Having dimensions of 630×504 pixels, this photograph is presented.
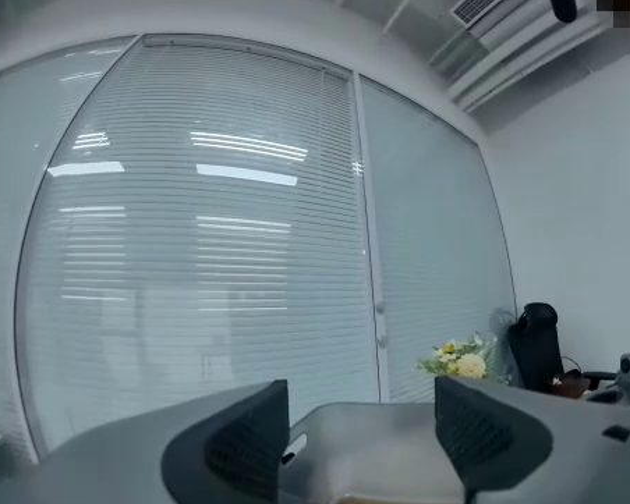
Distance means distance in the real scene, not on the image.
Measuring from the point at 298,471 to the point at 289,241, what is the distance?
53.6 cm

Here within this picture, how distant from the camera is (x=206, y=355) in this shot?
1.523 feet

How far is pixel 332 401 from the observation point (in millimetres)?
510

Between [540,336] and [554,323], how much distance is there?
156 millimetres

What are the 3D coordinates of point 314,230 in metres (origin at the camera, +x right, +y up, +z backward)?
(-0.003, 0.066, -0.648)

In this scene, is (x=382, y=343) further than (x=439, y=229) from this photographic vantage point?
No

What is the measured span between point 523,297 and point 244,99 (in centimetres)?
183.0

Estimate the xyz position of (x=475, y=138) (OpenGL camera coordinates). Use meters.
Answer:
(1.235, 0.983, -1.311)

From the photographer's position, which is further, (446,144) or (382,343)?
(446,144)

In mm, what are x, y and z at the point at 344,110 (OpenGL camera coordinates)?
(107, 637, -867)

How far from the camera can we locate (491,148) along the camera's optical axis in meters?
1.284

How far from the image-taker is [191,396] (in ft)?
1.384

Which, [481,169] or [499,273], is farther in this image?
[481,169]

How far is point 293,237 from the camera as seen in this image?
0.621 m

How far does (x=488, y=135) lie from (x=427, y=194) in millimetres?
1261

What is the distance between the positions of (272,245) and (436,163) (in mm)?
976

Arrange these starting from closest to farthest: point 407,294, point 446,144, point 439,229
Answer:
point 407,294, point 439,229, point 446,144

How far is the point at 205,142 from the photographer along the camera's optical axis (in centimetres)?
62.5

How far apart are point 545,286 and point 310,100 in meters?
1.675

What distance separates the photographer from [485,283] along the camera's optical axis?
2.851 feet

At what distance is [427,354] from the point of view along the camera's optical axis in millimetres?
630

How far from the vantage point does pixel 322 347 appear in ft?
1.803

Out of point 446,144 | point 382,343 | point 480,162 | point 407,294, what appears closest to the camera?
point 382,343
